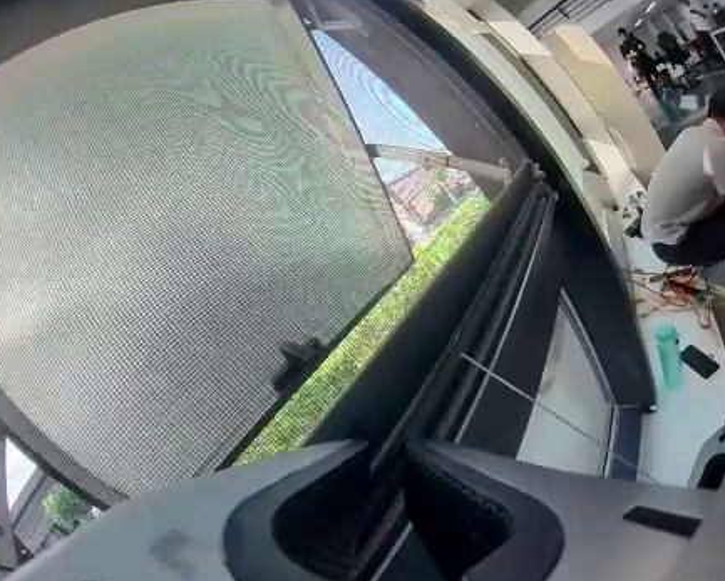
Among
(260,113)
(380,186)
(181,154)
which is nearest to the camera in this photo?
(181,154)

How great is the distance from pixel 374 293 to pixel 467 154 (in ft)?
1.183

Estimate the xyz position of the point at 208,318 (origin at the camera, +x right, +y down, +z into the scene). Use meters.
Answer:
(-0.246, 0.041, 0.373)

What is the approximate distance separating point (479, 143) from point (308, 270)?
1.312ft

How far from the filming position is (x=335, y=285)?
1.754 feet

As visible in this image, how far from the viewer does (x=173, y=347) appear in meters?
0.335

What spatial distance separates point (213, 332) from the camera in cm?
37.7

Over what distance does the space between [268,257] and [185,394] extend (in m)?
0.268

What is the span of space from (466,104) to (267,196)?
38.4 cm

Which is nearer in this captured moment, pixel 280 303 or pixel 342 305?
pixel 280 303

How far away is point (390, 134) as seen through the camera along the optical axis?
1.663ft

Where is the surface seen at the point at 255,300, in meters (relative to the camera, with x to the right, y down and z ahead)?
(-0.186, 0.015, 0.426)

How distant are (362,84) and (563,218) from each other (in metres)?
0.490

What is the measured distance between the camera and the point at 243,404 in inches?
15.52

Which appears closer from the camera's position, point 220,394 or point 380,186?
point 220,394

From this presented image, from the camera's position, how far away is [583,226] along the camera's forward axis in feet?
1.221

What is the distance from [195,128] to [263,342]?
386 mm

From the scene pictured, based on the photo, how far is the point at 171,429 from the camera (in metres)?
0.315

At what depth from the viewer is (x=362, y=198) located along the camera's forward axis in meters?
0.589

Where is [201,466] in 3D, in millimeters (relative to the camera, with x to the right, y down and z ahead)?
(-278, 286, 331)

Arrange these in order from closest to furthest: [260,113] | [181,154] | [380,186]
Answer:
1. [181,154]
2. [260,113]
3. [380,186]

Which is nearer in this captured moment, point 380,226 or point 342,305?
point 342,305

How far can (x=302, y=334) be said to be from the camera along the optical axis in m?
0.477
